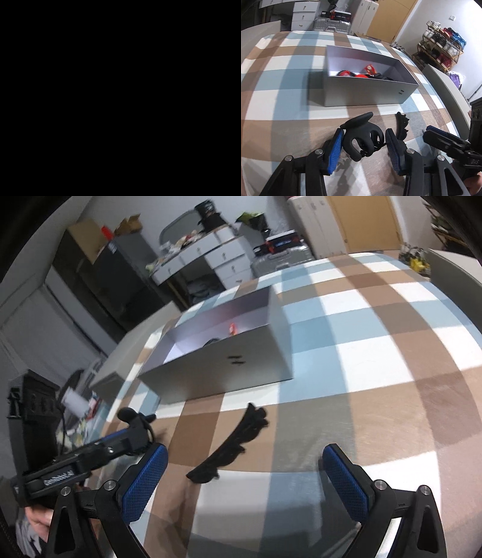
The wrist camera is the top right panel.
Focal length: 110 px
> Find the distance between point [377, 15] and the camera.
about 164.3 centimeters
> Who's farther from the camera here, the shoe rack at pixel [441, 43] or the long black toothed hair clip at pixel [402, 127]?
the shoe rack
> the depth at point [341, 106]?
about 18.0 centimeters
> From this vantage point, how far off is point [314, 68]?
about 22.0 centimeters
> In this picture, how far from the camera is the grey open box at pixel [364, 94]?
about 17.3 centimeters
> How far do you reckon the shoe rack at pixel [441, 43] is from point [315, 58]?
about 154.4 centimeters
